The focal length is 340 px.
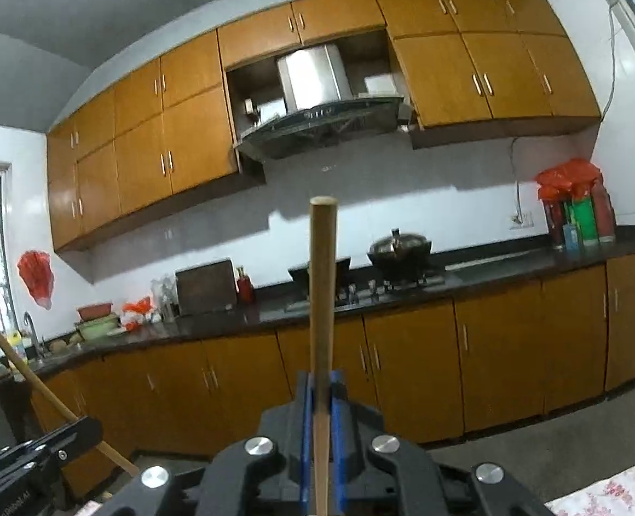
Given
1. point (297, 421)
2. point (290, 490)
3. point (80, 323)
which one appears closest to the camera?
point (290, 490)

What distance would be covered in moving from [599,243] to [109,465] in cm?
303.2

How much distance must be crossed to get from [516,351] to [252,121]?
1907mm

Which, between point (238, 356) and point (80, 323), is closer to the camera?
point (238, 356)

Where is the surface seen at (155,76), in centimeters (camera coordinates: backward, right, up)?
(-170.1, -99.1, 116.1)

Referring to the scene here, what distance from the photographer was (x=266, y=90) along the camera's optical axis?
195.1 cm

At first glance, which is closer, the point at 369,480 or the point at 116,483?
the point at 369,480

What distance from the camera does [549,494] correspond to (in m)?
0.78

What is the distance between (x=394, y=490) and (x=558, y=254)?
1.79 metres

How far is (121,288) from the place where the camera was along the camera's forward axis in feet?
7.36

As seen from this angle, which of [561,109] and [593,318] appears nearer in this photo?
[593,318]

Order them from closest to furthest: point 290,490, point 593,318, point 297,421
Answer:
point 290,490, point 297,421, point 593,318

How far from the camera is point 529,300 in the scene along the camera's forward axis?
3.969 ft

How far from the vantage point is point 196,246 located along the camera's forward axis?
2104mm

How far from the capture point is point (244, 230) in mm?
2033

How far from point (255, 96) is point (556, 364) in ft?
7.34

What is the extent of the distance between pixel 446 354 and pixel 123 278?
2234mm

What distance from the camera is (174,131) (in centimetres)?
168.7

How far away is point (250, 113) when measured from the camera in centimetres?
189.8

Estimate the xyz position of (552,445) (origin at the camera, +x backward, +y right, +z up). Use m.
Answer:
(-1.038, 1.045, -0.785)

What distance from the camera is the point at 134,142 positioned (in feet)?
5.73

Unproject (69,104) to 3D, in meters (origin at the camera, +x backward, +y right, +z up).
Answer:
(-1.919, -1.932, 1.290)

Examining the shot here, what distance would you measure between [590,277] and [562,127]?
94.0 cm
